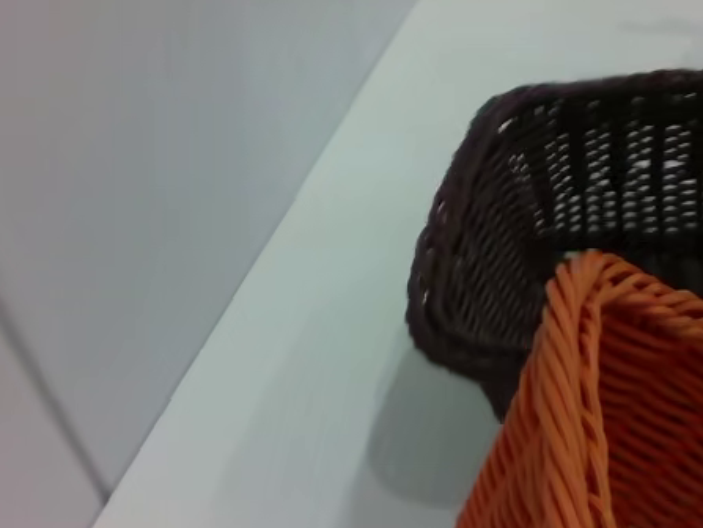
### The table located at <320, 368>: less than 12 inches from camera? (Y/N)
N

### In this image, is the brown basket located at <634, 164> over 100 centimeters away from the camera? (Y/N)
N

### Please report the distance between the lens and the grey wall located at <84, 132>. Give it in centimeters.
~43.8 centimeters

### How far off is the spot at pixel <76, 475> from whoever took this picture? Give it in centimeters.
~44.6 centimeters

